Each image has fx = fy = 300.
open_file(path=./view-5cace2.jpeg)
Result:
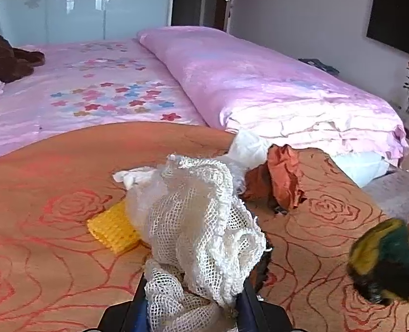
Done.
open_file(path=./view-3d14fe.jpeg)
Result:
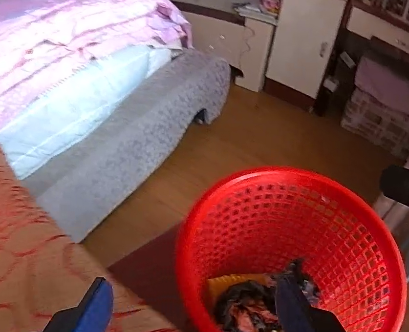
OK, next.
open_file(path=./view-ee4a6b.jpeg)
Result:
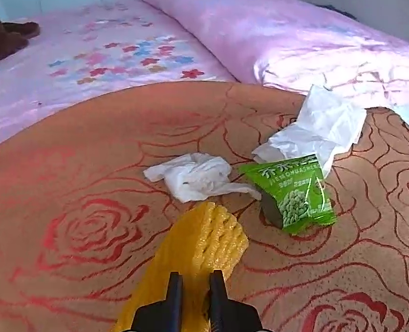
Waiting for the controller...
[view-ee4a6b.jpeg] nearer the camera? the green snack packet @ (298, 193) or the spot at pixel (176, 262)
The spot at pixel (176, 262)
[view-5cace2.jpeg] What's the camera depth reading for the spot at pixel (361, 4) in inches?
79.3 inches
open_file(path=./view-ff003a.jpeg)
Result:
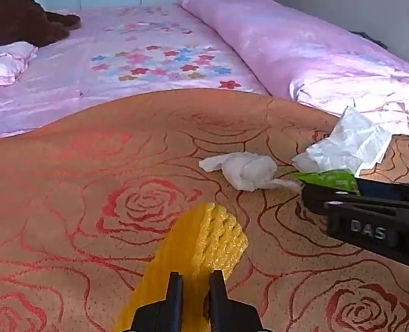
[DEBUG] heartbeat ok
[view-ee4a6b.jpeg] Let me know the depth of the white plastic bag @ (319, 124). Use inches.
10.8 inches
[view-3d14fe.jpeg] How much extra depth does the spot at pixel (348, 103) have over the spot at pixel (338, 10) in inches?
10.3 inches
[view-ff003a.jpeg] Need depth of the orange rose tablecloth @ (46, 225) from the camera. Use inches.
7.5 inches
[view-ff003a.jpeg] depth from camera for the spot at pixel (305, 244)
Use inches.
8.0 inches
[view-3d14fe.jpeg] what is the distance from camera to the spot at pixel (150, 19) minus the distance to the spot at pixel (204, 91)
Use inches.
-8.3 inches
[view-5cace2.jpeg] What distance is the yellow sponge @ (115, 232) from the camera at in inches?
9.7 inches
